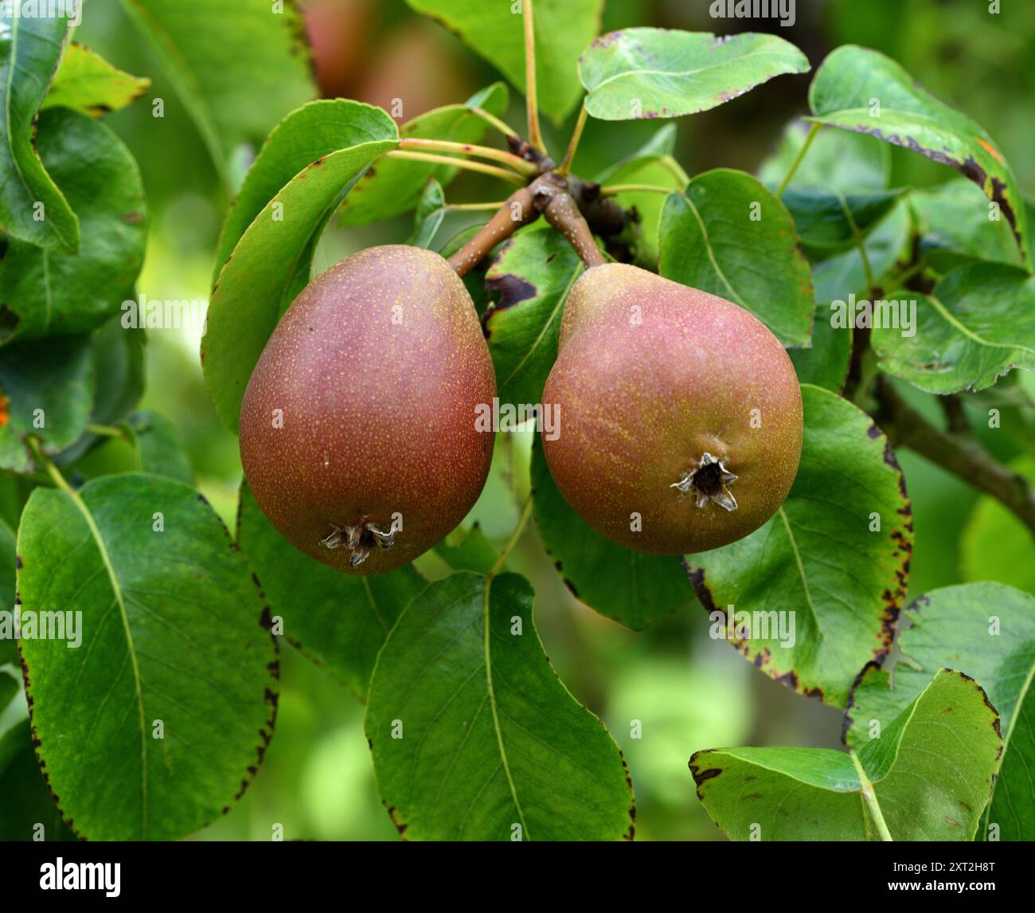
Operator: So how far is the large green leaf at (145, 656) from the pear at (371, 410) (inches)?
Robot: In the real scene, the large green leaf at (145, 656) and the pear at (371, 410) are separated by 4.4 in, point to point.
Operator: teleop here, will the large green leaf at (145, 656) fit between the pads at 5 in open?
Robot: yep
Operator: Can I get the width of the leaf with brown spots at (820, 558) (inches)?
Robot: The physical width of the leaf with brown spots at (820, 558) comes out to 2.0 in.
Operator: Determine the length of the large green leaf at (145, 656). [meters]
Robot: The object referred to as the large green leaf at (145, 656) is roughly 0.092 m long.
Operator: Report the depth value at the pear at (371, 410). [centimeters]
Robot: The pear at (371, 410) appears at a camera distance of 36.4 cm.
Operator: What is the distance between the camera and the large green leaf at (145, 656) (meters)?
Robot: The camera is separated from the large green leaf at (145, 656) by 0.434 m.
